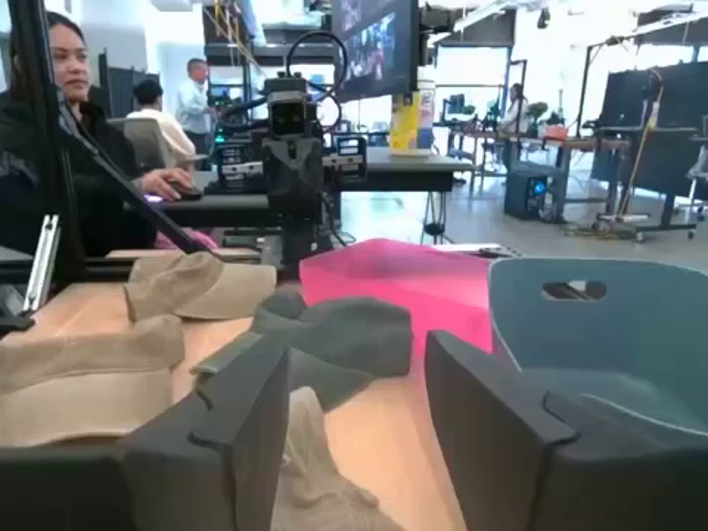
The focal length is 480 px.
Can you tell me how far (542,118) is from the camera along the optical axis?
4.734m

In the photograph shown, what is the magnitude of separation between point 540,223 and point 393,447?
4511 millimetres

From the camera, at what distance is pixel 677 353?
0.446 m

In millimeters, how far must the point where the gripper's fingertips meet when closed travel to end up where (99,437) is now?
302

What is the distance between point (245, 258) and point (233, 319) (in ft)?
0.666

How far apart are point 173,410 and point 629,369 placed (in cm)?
51.6

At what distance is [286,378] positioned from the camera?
0.095 m

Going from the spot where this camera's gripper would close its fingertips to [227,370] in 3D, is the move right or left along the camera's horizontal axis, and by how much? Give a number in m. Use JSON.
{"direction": "left", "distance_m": 0.024}

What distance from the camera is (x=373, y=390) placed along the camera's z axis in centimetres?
45.8

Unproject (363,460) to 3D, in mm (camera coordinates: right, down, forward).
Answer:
(7, 149, 365)

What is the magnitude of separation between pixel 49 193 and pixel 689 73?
5.037m

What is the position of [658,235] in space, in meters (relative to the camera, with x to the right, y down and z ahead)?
(2.645, -0.263, 4.352)

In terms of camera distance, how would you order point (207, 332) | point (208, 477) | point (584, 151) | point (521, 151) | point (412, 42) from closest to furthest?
point (208, 477) < point (207, 332) < point (412, 42) < point (584, 151) < point (521, 151)

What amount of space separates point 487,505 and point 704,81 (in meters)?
5.241

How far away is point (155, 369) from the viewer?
43.9cm

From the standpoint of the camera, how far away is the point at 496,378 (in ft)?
0.268

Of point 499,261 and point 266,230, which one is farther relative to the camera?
point 266,230

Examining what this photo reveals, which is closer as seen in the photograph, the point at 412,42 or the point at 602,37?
the point at 412,42

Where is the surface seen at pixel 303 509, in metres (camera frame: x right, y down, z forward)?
(-0.034, 0.161, 0.313)

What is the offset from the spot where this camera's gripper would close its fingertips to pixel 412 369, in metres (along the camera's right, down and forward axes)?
(0.057, 0.088, 0.390)

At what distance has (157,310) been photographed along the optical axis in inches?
22.32

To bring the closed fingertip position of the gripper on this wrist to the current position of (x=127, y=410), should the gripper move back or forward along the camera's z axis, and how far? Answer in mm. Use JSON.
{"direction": "forward", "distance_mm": 248}

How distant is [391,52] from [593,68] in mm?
4498

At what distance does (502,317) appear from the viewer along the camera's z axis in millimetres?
471

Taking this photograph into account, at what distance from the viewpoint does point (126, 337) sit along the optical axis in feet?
1.368

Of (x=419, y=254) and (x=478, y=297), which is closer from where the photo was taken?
(x=478, y=297)

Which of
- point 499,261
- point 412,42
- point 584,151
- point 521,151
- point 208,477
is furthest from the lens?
point 521,151
